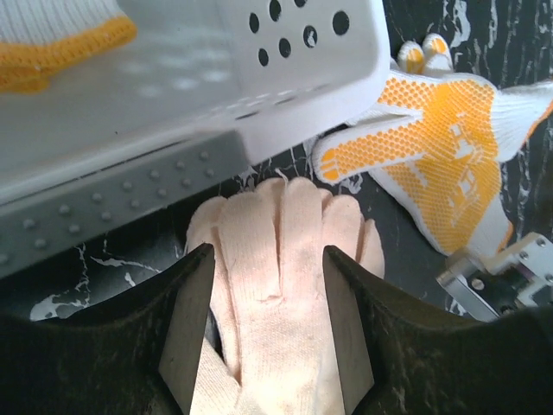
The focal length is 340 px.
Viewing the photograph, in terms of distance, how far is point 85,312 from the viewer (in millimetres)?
75

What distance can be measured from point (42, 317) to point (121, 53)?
115 mm

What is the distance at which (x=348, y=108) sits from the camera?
10.6 cm

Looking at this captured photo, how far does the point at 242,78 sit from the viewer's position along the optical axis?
0.553 feet

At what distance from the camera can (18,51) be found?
4.08 inches

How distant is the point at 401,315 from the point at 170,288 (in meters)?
0.059

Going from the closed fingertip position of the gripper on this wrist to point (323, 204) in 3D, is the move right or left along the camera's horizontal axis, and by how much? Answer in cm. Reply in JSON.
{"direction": "right", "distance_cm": 3.4}

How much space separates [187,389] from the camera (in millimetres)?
105

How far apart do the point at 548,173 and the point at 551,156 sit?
0.068 ft

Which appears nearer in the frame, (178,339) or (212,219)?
(178,339)

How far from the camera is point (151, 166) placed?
0.247 ft

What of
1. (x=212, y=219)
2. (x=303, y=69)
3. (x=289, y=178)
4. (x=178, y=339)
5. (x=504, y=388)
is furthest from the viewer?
(x=289, y=178)

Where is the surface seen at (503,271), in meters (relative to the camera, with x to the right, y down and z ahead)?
(0.116, 0.030, 0.167)

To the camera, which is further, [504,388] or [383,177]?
[383,177]

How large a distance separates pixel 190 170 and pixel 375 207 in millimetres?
189

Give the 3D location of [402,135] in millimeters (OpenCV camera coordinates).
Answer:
(85, -48, 217)

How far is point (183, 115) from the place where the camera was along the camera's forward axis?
156 mm

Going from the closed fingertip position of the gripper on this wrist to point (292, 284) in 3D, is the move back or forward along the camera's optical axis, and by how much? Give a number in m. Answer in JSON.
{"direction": "forward", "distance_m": 0.040}

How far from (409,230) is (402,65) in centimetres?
12.4

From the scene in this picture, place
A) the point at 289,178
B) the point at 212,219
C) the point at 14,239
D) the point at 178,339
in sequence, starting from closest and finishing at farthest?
1. the point at 14,239
2. the point at 178,339
3. the point at 212,219
4. the point at 289,178

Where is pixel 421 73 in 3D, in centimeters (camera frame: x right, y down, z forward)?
(10.5, -9.5, 23.4)

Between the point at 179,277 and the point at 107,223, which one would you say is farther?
the point at 179,277

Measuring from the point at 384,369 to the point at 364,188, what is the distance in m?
0.178

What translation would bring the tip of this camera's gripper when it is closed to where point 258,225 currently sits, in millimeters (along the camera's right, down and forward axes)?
(-5, -11, 25)

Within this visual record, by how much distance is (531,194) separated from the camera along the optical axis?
1.287ft

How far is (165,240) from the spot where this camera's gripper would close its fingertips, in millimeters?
52

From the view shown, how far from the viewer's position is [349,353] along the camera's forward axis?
99 mm
